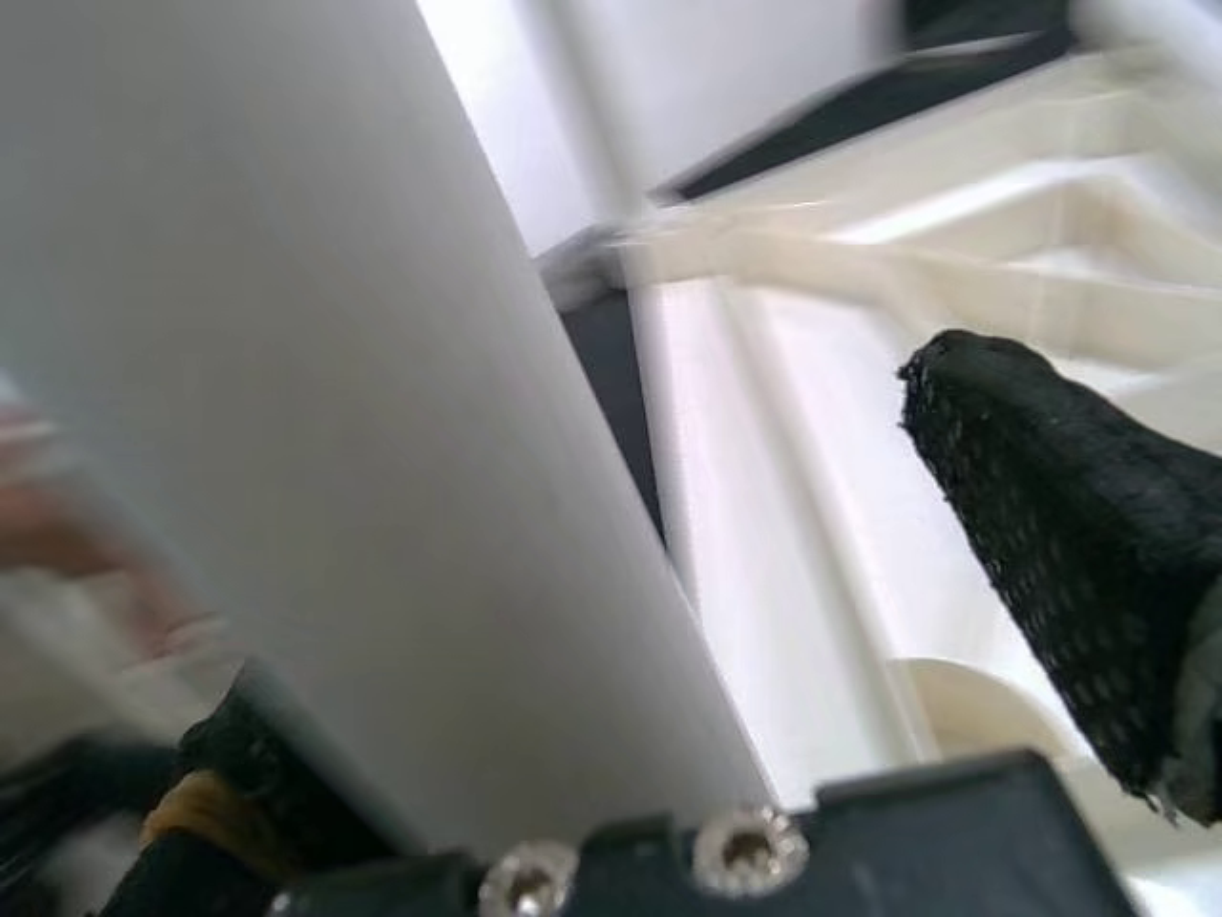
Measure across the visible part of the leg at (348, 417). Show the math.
Physical size ≈ 3.9 cm
Opposite edges: (130, 517), (556, 323)
Apparent size = √((556 - 130)² + (517 - 323)²) = 468 px
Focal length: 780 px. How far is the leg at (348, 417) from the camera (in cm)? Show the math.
Depth = focal length · physical size / apparent size = 780 · 3.9 / 468 = 6.5 cm
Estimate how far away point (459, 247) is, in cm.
6.4
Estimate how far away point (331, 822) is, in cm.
7.4
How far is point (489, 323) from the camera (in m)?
0.066
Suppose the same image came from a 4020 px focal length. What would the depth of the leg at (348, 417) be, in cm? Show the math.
Depth = focal length · physical size / apparent size = 4020 · 3.9 / 468 = 33.5 cm
